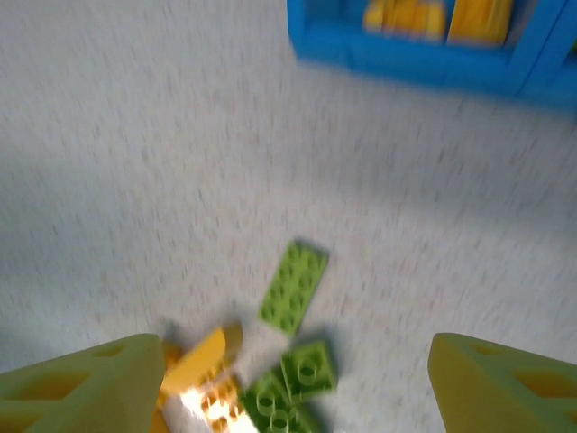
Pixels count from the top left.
> Move the end effector until it points at the orange lego at (480, 22) — how far in each direction, sideways and vertical in inches? Roughly is fine.
right by 5 / up by 3
> What's the forward offset of the green brick at (309, 373) from the fingertips along the tool axis in inches? Roughly is fine. Leave out the unit.
4
> Where does the lime-green lego at (269, 409) sit, left or right, with respect to the gripper?
left
> Along the tool's pointing axis, how far past the tip is the lime-green lego at (269, 409) in inches? Roughly is fine. Leave out the unit.
3
